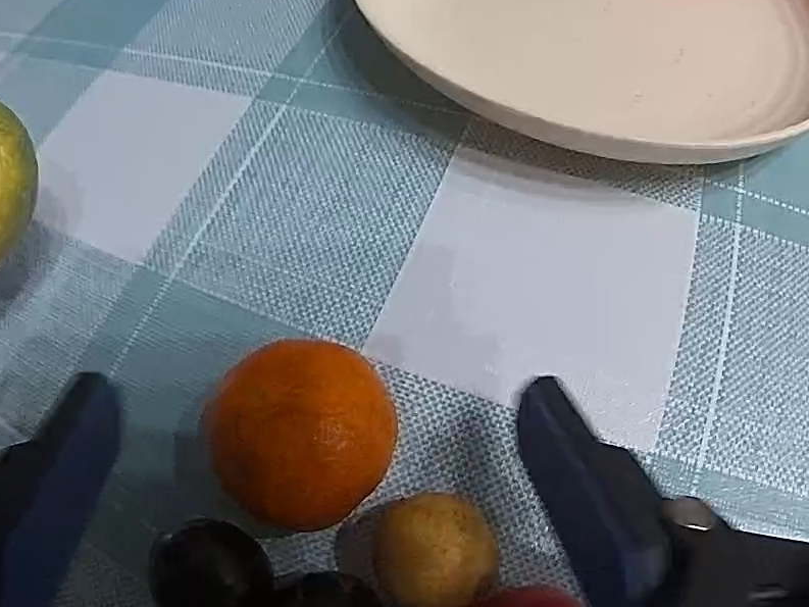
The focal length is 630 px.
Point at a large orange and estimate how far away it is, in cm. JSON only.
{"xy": [303, 433], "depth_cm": 11.3}
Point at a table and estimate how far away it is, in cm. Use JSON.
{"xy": [798, 339], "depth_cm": 12.7}
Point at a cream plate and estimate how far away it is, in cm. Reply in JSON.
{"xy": [604, 63], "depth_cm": 18.8}
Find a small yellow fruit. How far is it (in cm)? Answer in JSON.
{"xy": [436, 553], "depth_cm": 10.3}
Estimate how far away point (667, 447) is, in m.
0.122
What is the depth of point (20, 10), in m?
0.296
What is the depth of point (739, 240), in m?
0.146
